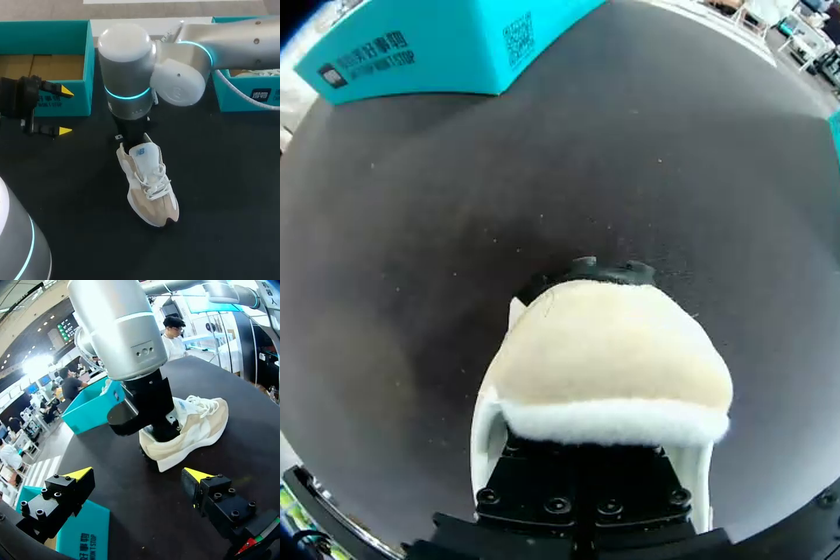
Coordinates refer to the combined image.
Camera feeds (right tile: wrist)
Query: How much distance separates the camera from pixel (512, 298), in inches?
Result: 5.9in
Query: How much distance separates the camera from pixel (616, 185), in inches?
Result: 5.9in
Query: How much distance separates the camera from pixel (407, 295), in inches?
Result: 6.0in
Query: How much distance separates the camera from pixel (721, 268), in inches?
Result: 5.7in
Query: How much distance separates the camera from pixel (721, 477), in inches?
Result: 5.2in
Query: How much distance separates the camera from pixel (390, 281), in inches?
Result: 6.1in
